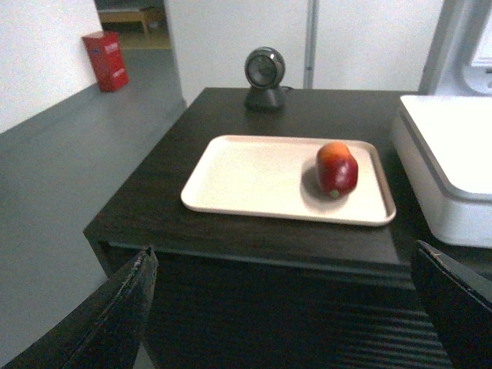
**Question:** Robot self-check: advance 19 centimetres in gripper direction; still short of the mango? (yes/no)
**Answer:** yes

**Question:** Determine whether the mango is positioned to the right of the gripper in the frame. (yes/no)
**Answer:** yes

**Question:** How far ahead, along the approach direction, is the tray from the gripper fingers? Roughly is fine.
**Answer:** 39 centimetres

